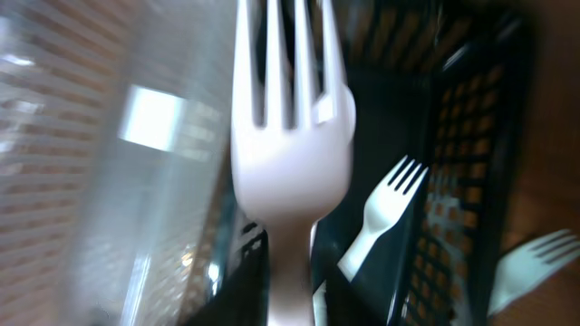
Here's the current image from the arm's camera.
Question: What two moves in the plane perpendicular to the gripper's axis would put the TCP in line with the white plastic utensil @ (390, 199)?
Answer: right by 2.9 inches, down by 1.7 inches

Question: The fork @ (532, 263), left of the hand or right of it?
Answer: right

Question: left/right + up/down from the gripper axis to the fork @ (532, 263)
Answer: right by 6.8 inches, down by 3.2 inches

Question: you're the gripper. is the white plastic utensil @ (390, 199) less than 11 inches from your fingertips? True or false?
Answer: true

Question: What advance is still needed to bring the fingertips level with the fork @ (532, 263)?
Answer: approximately 3.5 inches

